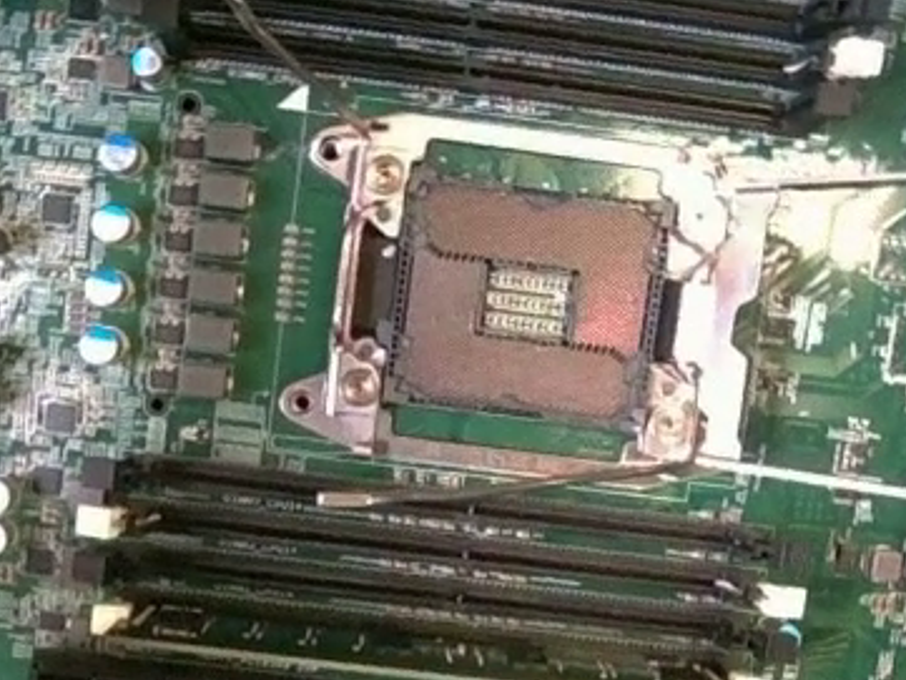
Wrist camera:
need width of the empty CPU socket at [525, 309]
Maybe 2.2 in.
What's the depth to the motherboard at [887, 334]?
Its depth is about 8.7 in.
Tell me the distance from the camera to the ram at [440, 643].
The camera is 8.6 in from the ram at [440, 643].
